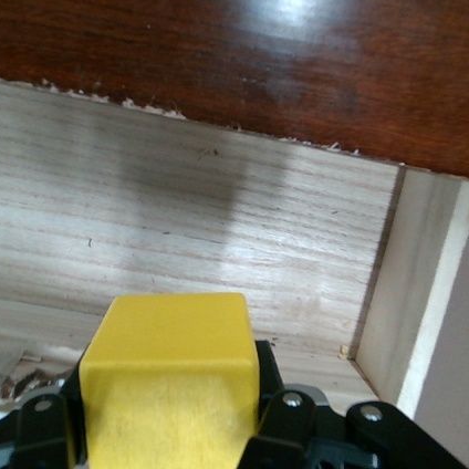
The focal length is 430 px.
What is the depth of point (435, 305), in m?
0.191
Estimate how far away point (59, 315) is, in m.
0.233
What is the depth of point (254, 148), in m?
0.229
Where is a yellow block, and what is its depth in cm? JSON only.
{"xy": [168, 366], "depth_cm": 11.9}
